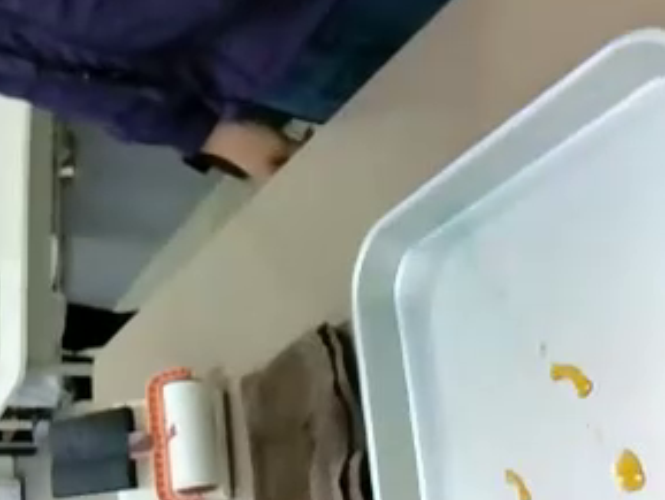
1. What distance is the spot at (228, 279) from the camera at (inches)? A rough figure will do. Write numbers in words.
Thirty-two inches.
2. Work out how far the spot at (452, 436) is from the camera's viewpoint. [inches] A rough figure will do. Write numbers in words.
Twenty inches.
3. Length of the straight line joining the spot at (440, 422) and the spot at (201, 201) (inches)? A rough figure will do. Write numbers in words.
One hundred five inches.
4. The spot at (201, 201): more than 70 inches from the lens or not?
Yes.
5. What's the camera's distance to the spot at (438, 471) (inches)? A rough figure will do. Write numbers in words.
Twenty inches.
